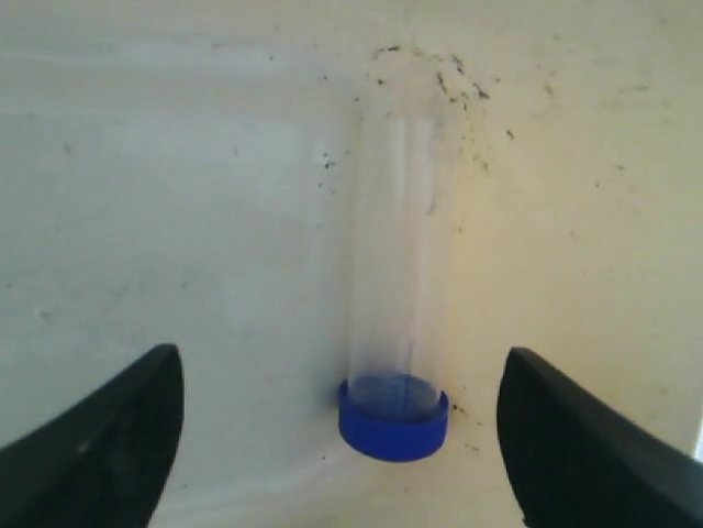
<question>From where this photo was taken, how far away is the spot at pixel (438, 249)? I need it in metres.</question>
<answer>0.170</answer>
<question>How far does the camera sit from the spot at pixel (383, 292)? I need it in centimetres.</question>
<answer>17.0</answer>
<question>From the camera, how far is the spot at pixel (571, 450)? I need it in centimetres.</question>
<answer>8.3</answer>
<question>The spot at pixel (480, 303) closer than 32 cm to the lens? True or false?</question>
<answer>True.</answer>
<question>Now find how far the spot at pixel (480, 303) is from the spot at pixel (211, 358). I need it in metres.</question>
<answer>0.079</answer>
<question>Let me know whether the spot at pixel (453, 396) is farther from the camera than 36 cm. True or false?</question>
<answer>False.</answer>
